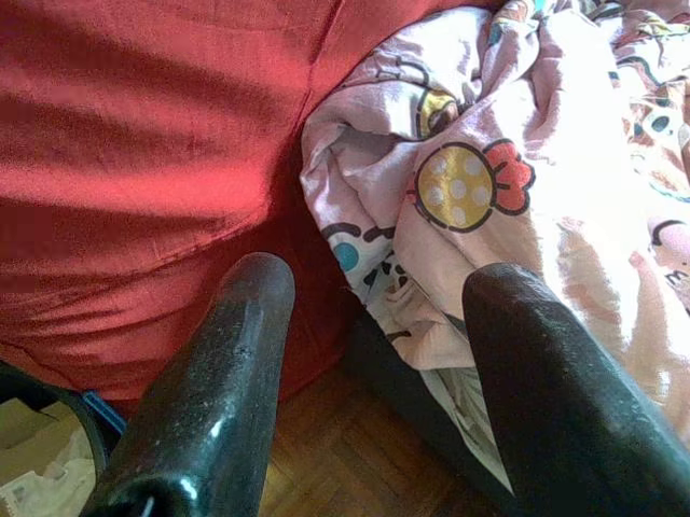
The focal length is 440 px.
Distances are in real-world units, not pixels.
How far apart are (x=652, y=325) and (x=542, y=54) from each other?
0.266 m

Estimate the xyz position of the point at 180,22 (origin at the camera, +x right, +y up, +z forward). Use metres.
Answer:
(-0.071, 0.099, 0.183)

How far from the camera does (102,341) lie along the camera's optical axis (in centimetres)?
38.8

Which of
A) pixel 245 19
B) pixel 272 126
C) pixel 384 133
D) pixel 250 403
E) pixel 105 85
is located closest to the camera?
pixel 250 403

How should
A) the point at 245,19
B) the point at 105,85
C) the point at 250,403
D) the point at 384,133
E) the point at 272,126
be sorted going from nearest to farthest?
the point at 250,403
the point at 105,85
the point at 245,19
the point at 272,126
the point at 384,133

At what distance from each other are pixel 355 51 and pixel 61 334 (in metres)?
0.326

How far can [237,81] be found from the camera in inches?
9.68

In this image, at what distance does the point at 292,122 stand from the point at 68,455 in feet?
1.600

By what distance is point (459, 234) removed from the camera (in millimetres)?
353

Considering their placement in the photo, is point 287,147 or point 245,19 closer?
point 245,19

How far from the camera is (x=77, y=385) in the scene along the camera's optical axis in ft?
1.444

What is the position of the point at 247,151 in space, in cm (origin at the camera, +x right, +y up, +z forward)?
(-7.6, 7.9, 32.6)

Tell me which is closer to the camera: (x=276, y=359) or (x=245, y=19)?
(x=276, y=359)

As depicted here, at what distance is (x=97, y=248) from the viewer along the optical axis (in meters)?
0.277

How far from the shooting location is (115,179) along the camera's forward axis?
0.235m

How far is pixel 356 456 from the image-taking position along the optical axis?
28.19 inches

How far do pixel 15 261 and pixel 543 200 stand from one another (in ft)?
1.146

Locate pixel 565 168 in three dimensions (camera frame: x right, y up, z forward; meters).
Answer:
(0.170, 0.070, 0.342)

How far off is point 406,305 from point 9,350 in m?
0.336

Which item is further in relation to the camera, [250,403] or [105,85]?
[105,85]

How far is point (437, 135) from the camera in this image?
14.88 inches

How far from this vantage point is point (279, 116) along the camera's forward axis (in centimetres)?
32.9

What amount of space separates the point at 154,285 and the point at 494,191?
296 mm
